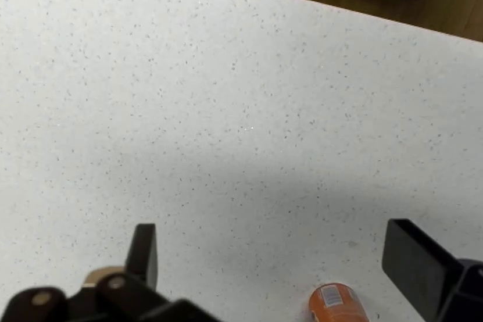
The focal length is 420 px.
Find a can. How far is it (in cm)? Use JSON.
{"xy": [338, 307], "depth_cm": 44.9}
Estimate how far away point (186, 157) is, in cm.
46.8
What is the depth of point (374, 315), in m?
0.502
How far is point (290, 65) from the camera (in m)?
0.429
